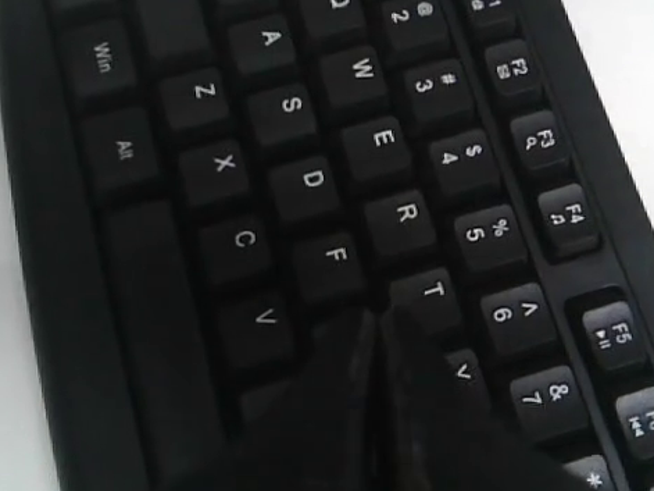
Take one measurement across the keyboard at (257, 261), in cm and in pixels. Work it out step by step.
Real size: about 14.6 cm
Edge pixels: (29, 292), (644, 209)
Apparent size = sqrt((644 - 29)^2 + (292 - 209)^2) = 621 px
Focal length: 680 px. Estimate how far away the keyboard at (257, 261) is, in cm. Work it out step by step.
Depth = focal length * real size / apparent size = 680 * 14.6 / 621 = 16.0 cm
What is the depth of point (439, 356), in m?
0.095
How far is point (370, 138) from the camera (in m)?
0.163
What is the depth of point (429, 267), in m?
0.158
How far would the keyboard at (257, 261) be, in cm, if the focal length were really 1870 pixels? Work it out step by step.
Depth = focal length * real size / apparent size = 1870 * 14.6 / 621 = 44.0 cm
